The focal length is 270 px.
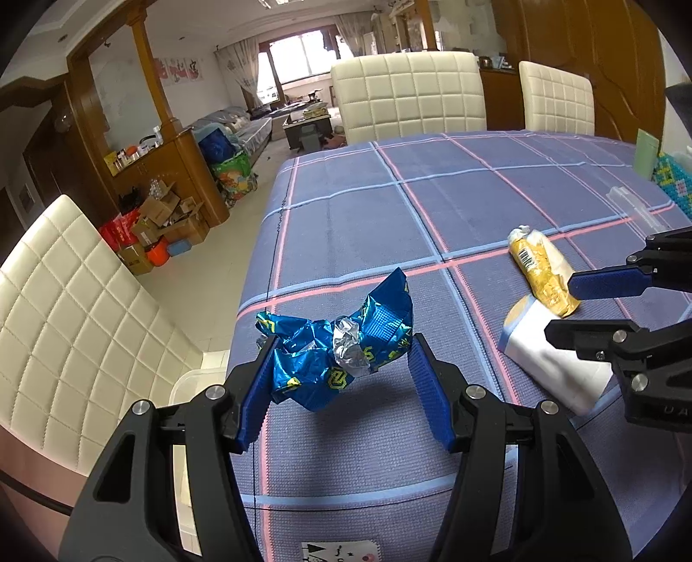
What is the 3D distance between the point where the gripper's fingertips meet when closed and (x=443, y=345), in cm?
7.8

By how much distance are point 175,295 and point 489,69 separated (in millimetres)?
2872

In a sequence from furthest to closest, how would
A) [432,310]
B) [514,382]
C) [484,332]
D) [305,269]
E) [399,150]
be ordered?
[399,150] > [305,269] > [432,310] > [484,332] > [514,382]

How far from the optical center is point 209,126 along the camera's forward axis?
6.850 feet

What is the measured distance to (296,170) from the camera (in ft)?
1.492

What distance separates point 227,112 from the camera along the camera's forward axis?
12.908ft

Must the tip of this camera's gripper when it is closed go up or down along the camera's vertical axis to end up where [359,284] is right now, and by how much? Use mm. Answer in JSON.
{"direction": "up", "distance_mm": 29}

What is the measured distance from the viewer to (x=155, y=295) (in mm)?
1606

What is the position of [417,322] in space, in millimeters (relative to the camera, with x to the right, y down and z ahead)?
(52, 32, 186)

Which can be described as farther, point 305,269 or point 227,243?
point 227,243

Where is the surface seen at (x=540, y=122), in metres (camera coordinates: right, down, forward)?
(0.625, -0.496, 0.573)

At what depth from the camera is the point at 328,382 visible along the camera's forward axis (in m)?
0.110

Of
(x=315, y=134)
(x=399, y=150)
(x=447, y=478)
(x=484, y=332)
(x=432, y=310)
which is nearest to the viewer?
(x=447, y=478)

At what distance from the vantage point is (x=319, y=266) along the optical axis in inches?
9.81

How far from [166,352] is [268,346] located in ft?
1.654

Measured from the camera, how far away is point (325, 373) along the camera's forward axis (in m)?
0.107

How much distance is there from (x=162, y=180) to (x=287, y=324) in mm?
2291

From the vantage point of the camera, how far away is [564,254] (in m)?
0.196

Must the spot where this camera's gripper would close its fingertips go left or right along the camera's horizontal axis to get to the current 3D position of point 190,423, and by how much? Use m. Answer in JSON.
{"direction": "left", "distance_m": 0.042}

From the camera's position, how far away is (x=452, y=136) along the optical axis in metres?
0.459

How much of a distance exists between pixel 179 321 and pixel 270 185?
5.354 ft

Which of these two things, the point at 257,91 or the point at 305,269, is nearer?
the point at 305,269

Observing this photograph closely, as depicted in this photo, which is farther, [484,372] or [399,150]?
[399,150]

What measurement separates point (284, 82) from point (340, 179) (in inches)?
231.32

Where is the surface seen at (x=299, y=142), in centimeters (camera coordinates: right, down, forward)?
(-56.9, -166.3, 296.5)

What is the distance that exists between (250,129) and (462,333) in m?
4.460

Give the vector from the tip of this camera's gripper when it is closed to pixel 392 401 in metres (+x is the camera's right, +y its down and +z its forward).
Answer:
(0.029, 0.041, 0.018)
